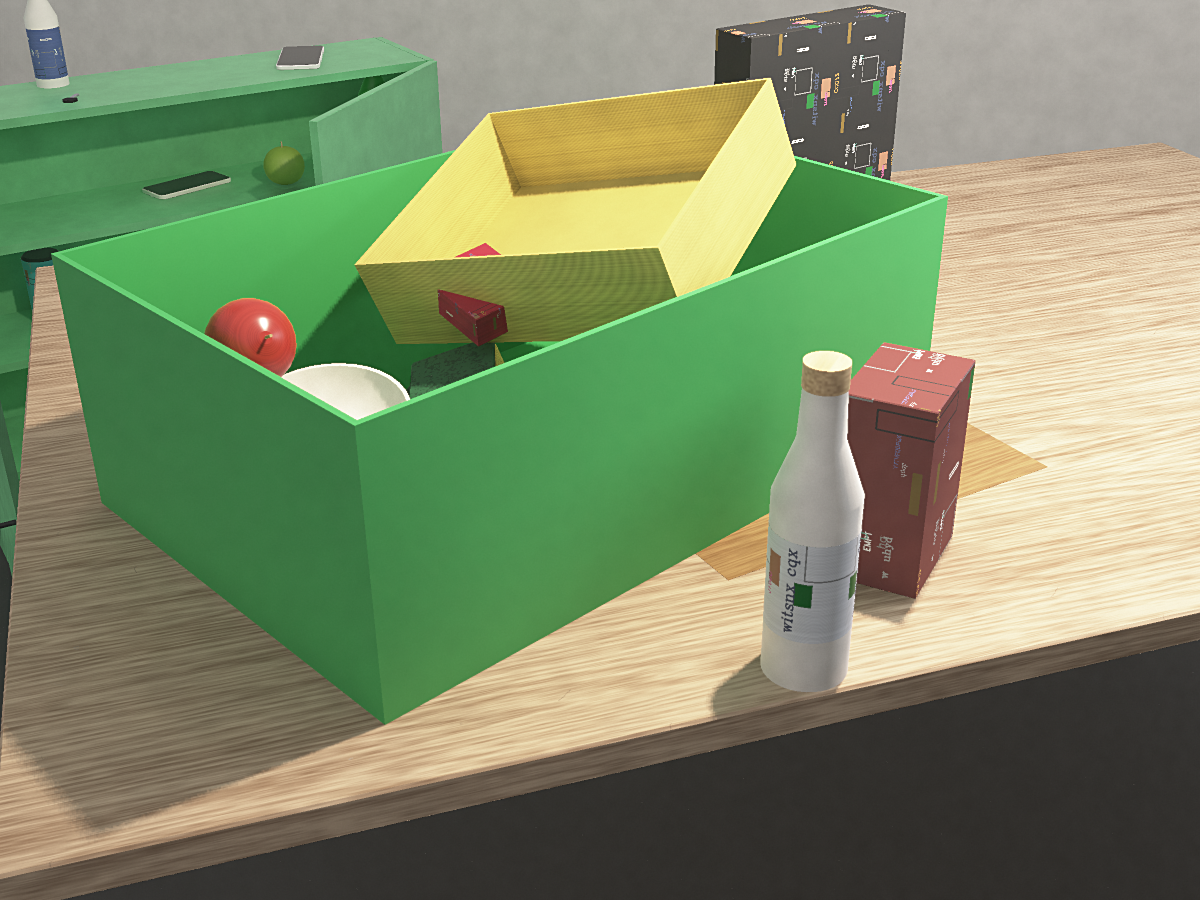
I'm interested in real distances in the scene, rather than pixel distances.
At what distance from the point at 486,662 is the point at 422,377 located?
27.4cm

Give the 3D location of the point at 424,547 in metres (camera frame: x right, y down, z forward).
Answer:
(-0.111, 0.062, 0.882)

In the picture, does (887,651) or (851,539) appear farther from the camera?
(887,651)

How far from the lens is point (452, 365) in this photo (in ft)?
3.708

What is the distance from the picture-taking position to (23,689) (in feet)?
3.113

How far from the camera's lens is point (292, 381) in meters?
1.101

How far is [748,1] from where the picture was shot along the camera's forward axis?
3.470 meters

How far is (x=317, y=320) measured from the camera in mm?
1252

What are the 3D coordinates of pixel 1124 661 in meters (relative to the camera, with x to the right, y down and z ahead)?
(0.851, 0.343, 2.269)

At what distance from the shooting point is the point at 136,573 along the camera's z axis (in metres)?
1.074

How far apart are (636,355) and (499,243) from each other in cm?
34.4

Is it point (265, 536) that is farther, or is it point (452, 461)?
point (265, 536)

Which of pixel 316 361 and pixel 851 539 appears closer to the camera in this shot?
pixel 851 539

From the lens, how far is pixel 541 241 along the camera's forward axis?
1238 millimetres

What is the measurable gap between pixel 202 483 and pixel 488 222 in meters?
0.418

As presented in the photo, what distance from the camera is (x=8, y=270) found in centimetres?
248.8

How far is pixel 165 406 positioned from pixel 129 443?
9.5cm
